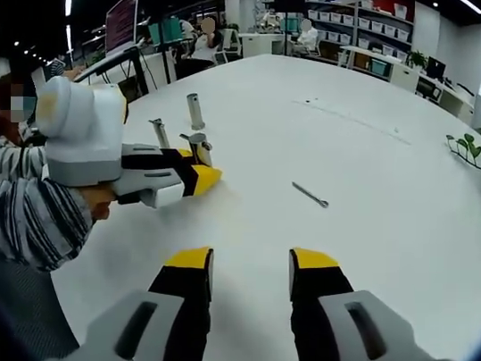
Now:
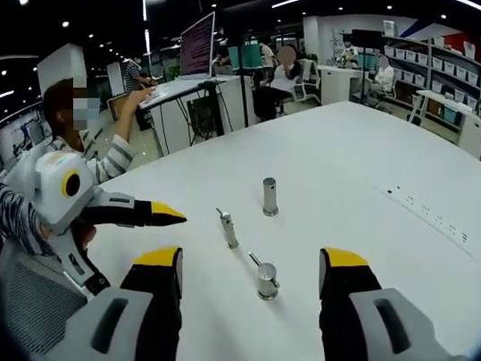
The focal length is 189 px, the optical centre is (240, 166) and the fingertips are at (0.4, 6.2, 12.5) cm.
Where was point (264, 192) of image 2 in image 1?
[190, 111]
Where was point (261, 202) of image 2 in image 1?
[189, 121]
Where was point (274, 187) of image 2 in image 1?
[197, 99]
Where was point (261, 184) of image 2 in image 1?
[185, 103]
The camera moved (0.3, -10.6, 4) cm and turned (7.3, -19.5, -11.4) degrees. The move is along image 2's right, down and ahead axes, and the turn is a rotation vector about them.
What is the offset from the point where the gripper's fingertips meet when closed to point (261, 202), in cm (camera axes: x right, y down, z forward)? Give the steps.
Match in image 1: (189, 121)
Lens distortion: small
With the camera's turn undone = (189, 121) rotated by (-7.3, 19.5, 11.4) degrees = (262, 144)
Disparity in y = 144 − 202 = -58 px
Pixels from centre = 144 − 166 = -22 px
Depth = (focal length × move down − pixels from centre × move ahead) / disparity = (189 × (-10.6) − (-22) × 4) / (-58) = (-2003.4 − (-88)) / (-58) = -1915.4 / (-58) = 33.0 cm
Right of the camera = (x − centre x) × depth / focal length = (261 − 240) × 33.0 / 189 = 3.7 cm
Down from the camera = (y − centre y) × depth / focal length = (202 − 166) × 33.0 / 189 = 6.3 cm
Offset = (right, down, depth) − fingertips = (3.7, 6.3, 33.0) − (0.4, 6.2, 12.5) = (3.3, 0.1, 20.5) cm
Between the fingers? no
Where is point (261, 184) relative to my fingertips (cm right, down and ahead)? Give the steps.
Match in image 1: (185, 103)
Lens distortion: too large to triangulate
Depth ≈ 37.8 cm
Right of the camera = (x − centre x) × depth / focal length = (261 − 240) × 37.8 / 189 = 4.2 cm
Down from the camera = (y − centre y) × depth / focal length = (184 − 166) × 37.8 / 189 = 3.6 cm
Offset = (right, down, depth) − fingertips = (4.2, 3.6, 37.8) − (0.4, 6.2, 12.5) = (3.8, -2.6, 25.3) cm
Between the fingers? no
